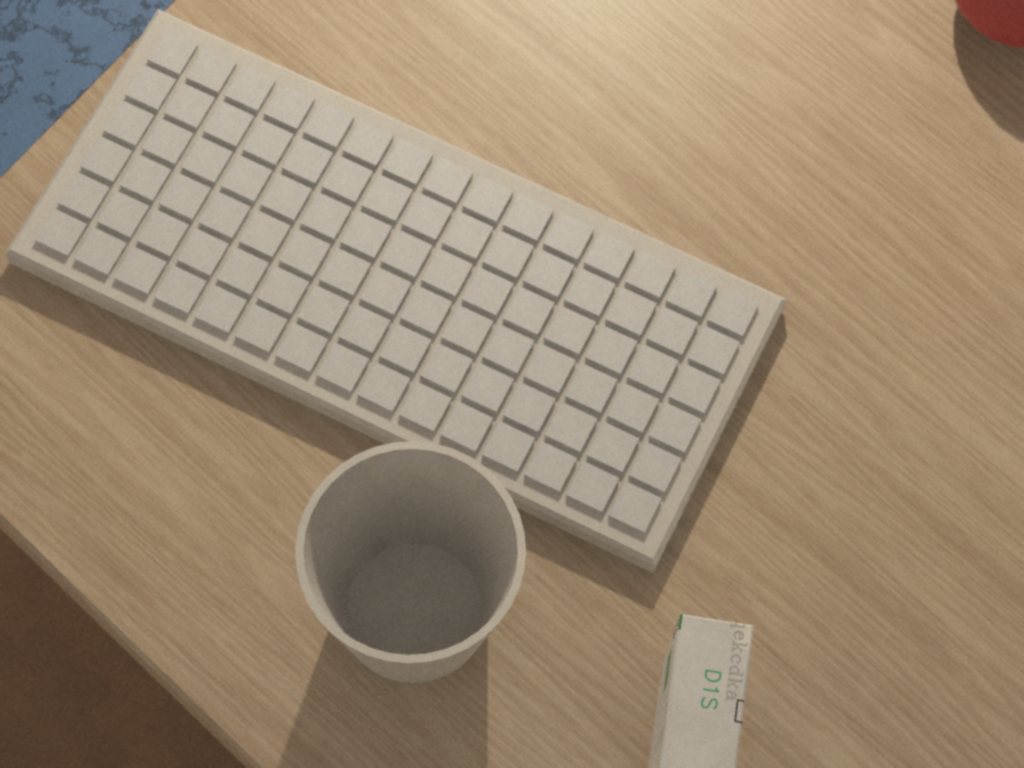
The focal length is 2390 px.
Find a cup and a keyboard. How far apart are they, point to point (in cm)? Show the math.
Cup: pixel (410, 557), depth ≈ 96.7 cm
Keyboard: pixel (401, 285), depth ≈ 99.4 cm
Offset in the image plane ≈ 11.1 cm
Depth offset = 99.4 - 96.7 = 2.7 cm
Total distance = √(offset in the image plane² + depth offset²) = √(11.1² + 2.7²) = 11.4 cm
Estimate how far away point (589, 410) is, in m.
0.980
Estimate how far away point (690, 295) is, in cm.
99.6
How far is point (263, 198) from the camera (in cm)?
101.0
